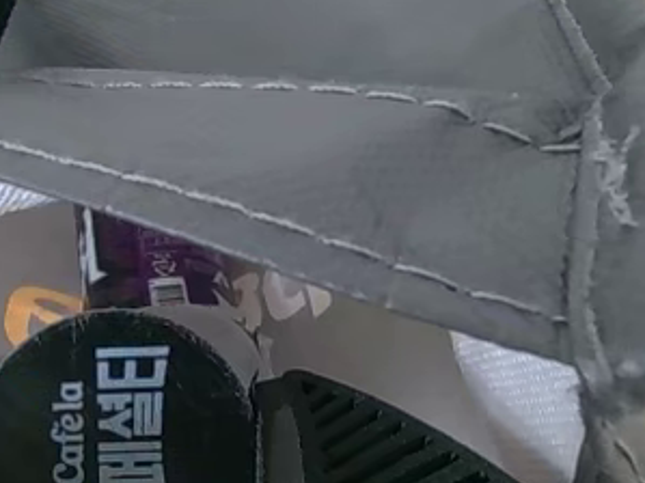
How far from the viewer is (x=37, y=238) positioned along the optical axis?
347 millimetres

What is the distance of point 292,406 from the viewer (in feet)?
0.357

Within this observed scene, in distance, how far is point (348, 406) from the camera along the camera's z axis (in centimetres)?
11.0

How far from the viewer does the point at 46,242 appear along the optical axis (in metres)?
0.346

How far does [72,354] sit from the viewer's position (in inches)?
4.07

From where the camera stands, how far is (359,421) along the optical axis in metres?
0.106

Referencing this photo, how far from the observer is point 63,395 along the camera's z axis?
10.3cm

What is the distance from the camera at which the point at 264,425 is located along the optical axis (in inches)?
4.11
